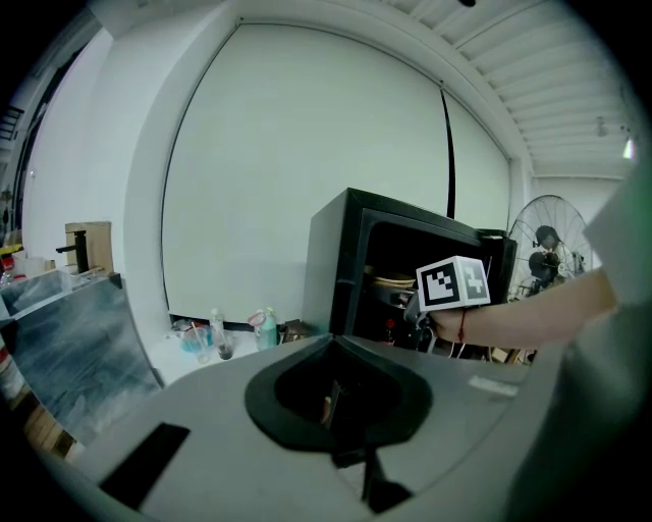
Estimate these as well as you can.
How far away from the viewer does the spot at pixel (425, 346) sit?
about 7.9 inches
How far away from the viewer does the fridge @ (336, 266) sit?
about 7.0 inches
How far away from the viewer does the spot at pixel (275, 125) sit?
about 23.1 inches
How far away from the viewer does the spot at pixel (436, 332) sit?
about 7.6 inches
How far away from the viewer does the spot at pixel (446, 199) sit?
about 35.6 inches
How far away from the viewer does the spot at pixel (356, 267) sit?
about 7.1 inches
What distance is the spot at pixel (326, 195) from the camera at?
about 28.0 inches
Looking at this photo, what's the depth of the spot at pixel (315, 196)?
about 27.6 inches
